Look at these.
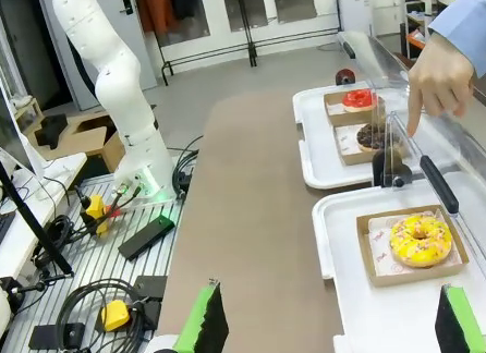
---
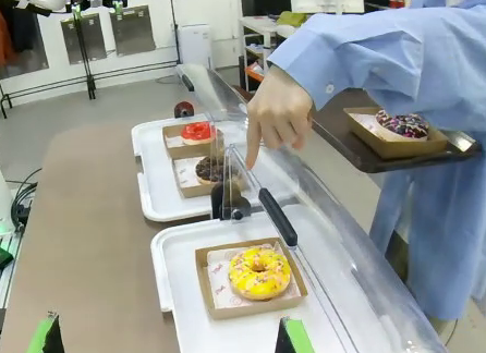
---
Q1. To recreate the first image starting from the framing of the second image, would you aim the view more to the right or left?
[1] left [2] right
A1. [1] left

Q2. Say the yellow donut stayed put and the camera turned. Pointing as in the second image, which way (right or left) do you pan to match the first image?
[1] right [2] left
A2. [2] left

